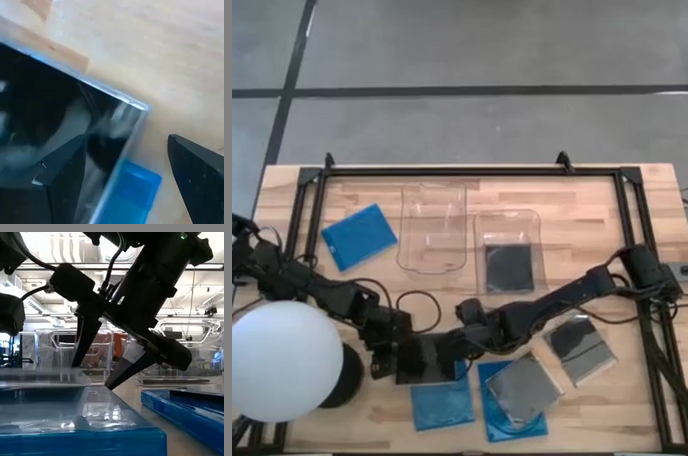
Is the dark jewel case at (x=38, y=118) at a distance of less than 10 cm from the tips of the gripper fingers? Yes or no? yes
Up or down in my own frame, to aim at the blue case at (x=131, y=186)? down
